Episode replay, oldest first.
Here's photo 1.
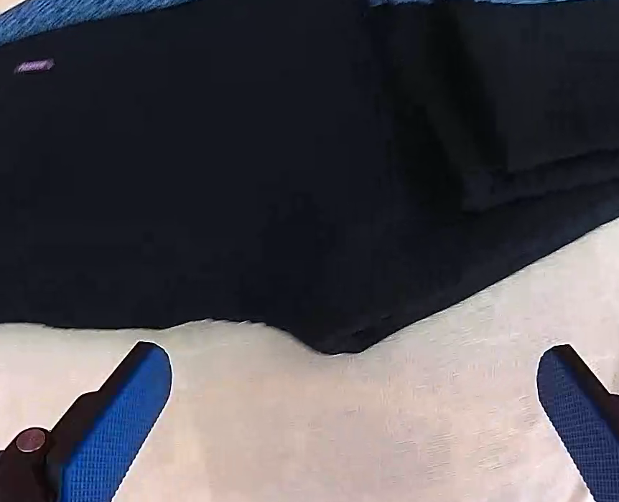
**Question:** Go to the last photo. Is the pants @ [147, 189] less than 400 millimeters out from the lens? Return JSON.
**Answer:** {"estimate": true}

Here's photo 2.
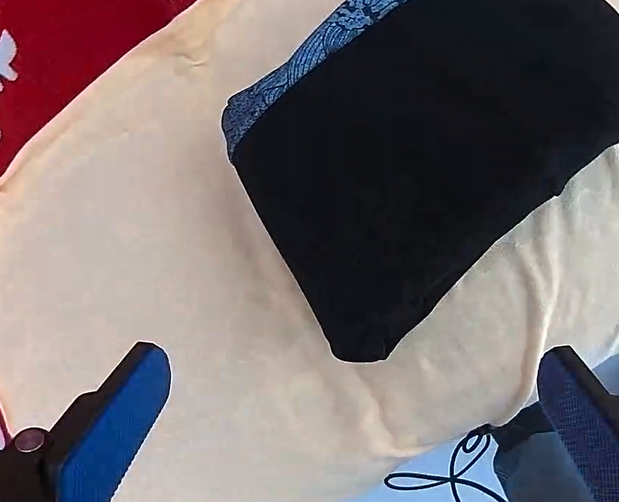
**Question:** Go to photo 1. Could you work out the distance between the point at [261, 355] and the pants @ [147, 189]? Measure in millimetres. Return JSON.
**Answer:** {"estimate_mm": 85}

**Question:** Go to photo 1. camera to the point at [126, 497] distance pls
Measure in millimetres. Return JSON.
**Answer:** {"estimate_mm": 175}

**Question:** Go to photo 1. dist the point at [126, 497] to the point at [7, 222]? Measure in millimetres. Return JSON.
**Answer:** {"estimate_mm": 140}

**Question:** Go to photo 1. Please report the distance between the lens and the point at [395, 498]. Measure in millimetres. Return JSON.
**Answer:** {"estimate_mm": 176}

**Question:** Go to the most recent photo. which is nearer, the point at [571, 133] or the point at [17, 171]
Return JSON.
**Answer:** {"estimate": "point at [571, 133]"}

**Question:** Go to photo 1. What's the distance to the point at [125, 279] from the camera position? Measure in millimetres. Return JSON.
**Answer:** {"estimate_mm": 180}

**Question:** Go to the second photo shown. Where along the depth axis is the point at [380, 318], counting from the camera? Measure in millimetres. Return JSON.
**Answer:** {"estimate_mm": 288}

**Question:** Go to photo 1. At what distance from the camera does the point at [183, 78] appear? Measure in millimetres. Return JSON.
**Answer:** {"estimate_mm": 189}

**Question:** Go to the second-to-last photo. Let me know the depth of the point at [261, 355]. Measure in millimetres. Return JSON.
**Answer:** {"estimate_mm": 180}

